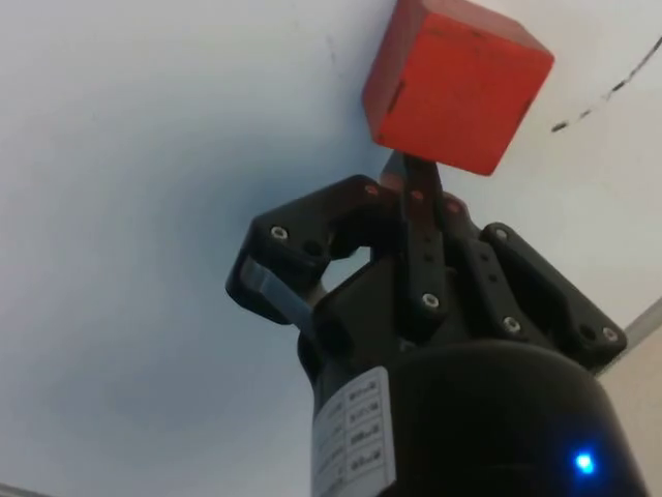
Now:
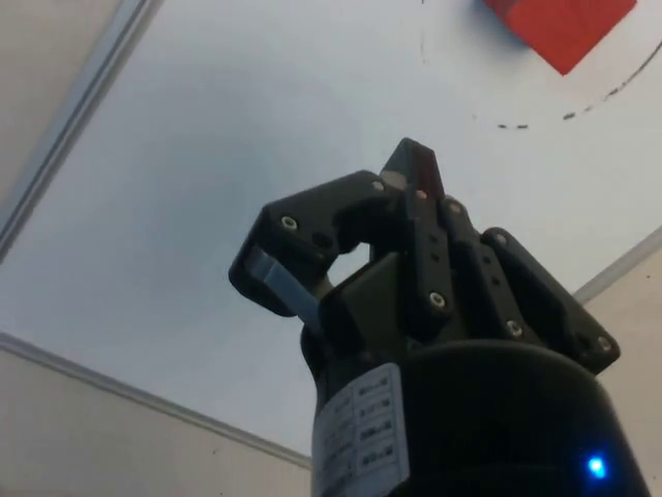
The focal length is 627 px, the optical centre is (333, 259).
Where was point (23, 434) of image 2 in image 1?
out of view
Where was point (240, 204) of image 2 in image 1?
[143, 288]
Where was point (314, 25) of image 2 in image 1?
[178, 55]
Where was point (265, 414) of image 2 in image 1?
out of view
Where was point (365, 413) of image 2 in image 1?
moved
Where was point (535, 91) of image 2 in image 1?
hidden
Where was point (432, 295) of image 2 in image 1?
moved
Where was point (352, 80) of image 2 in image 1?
[247, 121]
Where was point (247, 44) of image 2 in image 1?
[95, 91]
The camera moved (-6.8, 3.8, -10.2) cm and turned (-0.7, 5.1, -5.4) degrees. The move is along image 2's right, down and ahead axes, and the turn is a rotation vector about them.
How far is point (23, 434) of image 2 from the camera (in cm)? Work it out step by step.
Match in image 1: out of view, so can't triangulate
Depth ≈ 56.3 cm
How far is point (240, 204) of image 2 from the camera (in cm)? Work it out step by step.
Match in image 1: (143, 288)
Lens distortion: small
Without the rotation = (143, 288) rotated by (0.7, -5.1, 5.4) degrees = (79, 260)
Parallax in x = 79 - 240 = -161 px
Pixels from centre = 79 - 333 = -254 px
Depth = (focal length × move right - pixels from centre × move ahead) / parallax = (627 × (-6.8) - (-254) × (-10.2)) / (-161) = (-4263.6 - 2590.8) / (-161) = -6854.4 / (-161) = 42.6 cm
